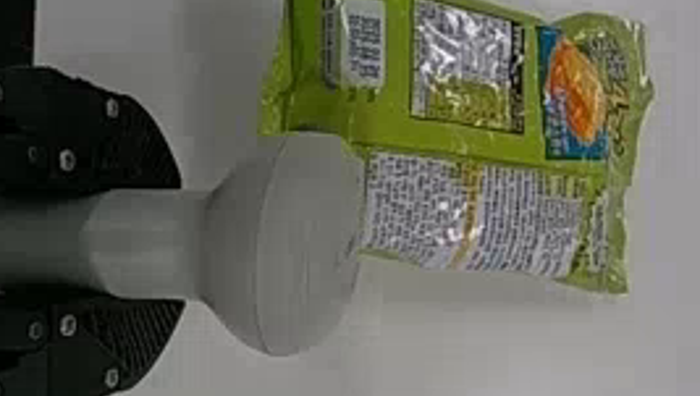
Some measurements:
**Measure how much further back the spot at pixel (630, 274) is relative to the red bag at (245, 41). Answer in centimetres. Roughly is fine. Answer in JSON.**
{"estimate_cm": null}

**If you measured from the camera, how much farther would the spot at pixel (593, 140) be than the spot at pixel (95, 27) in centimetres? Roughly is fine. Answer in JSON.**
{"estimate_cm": 4}

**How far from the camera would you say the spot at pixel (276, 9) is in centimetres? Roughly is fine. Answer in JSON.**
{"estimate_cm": 30}

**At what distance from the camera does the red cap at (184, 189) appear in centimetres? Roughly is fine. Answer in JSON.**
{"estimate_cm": null}

